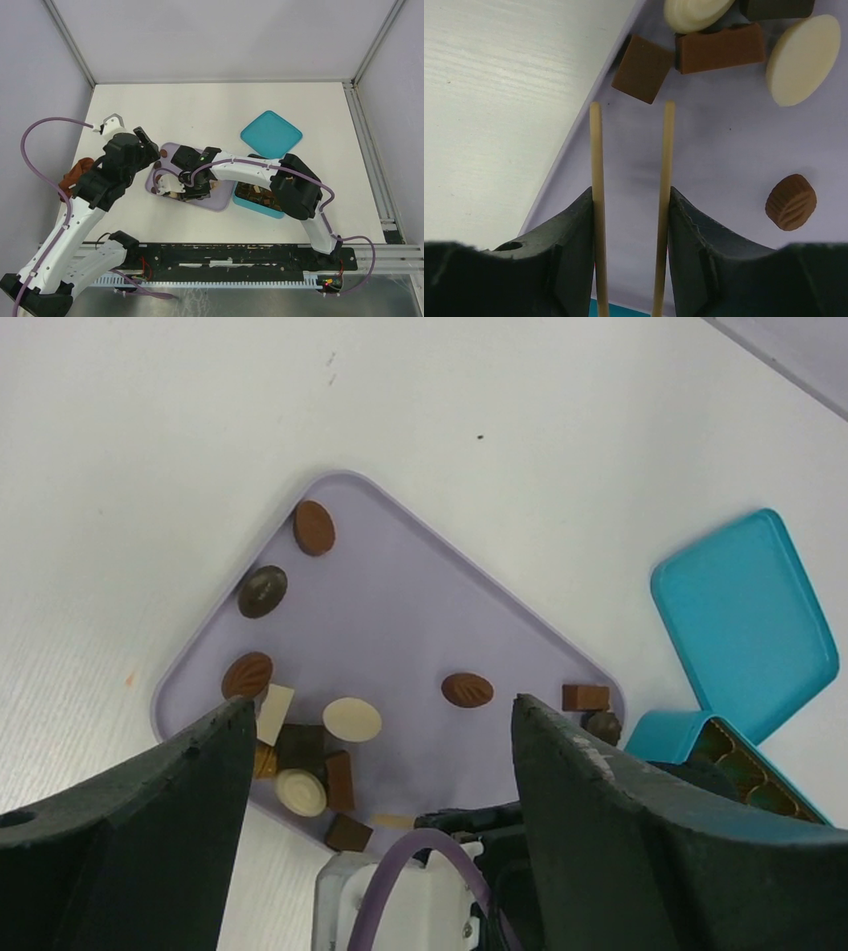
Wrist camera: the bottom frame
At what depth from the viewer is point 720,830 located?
6.6 cm

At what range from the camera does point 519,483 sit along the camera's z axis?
46.1 cm

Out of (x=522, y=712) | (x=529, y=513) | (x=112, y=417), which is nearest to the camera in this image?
(x=522, y=712)

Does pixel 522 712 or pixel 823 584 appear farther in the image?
pixel 823 584

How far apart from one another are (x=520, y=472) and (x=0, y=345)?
1.174ft

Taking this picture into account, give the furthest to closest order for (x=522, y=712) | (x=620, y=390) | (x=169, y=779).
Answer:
(x=620, y=390) > (x=522, y=712) > (x=169, y=779)

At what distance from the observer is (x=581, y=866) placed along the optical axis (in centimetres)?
9.7

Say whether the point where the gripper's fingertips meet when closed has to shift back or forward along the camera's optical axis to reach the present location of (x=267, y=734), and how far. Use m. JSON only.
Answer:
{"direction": "forward", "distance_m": 0.189}

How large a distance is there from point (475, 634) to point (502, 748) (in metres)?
0.086

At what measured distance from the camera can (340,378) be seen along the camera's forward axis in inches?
15.98

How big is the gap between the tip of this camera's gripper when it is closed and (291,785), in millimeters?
221

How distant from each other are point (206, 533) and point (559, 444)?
297 mm

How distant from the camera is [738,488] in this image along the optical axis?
0.571 metres

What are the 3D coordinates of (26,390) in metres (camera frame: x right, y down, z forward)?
(-0.232, -0.143, 0.319)

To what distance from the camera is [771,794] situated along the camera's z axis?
18.73 inches

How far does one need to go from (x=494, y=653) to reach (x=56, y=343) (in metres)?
0.348

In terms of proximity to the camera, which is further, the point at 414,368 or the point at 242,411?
the point at 414,368

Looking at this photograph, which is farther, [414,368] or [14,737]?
[414,368]

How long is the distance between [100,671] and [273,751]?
0.363 feet

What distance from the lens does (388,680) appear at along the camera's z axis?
39.4 cm

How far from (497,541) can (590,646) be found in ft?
0.382

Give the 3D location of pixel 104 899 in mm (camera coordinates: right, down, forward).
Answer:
(-38, 32, 66)

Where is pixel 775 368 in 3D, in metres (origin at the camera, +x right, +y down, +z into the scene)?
(0.371, -0.281, 0.624)

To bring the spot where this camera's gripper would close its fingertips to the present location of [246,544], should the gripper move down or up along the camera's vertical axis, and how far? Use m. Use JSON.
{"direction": "up", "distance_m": 0.077}

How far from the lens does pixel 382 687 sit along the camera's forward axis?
0.391 metres

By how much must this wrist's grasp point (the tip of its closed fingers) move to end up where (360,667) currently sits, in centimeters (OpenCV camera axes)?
(-3.3, 0.4, 23.7)

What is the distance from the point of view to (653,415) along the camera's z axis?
1.754ft
